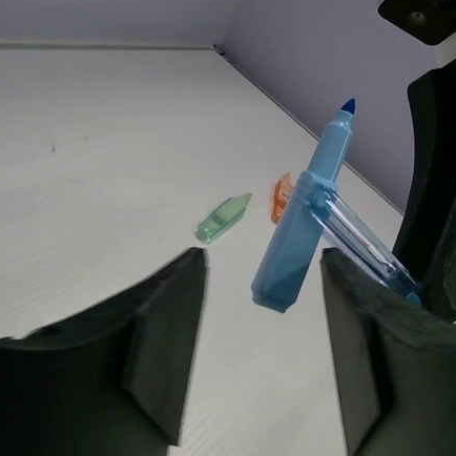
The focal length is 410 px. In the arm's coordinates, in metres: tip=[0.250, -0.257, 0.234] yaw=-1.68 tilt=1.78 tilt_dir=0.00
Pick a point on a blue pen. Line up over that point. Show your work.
Blue pen: at (283, 269)
Going straight down, the gripper lands at: (262, 254)
Gap right in the picture ≈ 0.005 m
Gap up in the picture ≈ -0.010 m
Picture right, in the arm's axes = (cos(yaw), sin(yaw)) = (cos(-1.68), sin(-1.68)) = (-0.109, -0.994)
Picture up, in the arm's axes = (-sin(yaw), cos(yaw)) = (0.994, -0.109)
Move = gap right × picture right + gap up × picture up = 0.005 × (-0.109, -0.994) + (-0.010) × (0.994, -0.109) = (-0.010, -0.004) m
New position = tip + move = (0.250, -0.257) + (-0.010, -0.004) = (0.240, -0.261) m
Length of the move = √((-0.010)² + (-0.004)²) = 0.011 m
Lined up before the move (within 0.02 m)? 0.011 < 0.02, so yes
